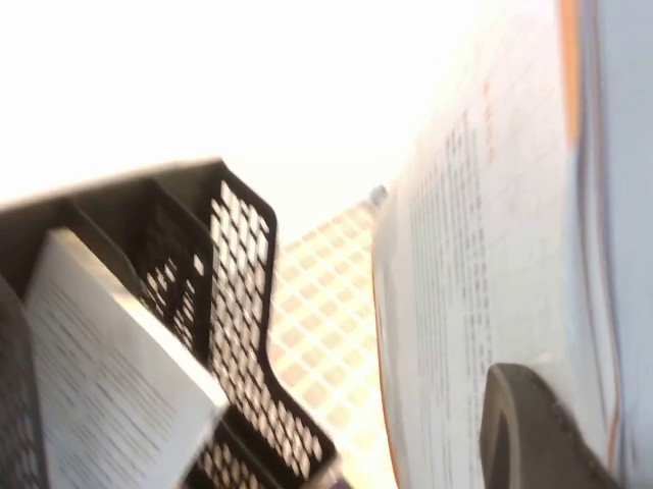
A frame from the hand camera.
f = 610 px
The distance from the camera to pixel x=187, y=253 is 0.58 metres.
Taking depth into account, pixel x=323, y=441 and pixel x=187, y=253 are 0.25 metres apart.
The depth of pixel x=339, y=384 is 0.80 metres.
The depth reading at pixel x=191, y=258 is 0.58 metres.
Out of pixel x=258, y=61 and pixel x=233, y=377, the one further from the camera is pixel x=258, y=61.
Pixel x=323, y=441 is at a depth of 0.65 metres.
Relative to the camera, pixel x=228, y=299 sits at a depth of 0.62 metres.
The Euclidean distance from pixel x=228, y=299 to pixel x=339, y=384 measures 0.25 metres.
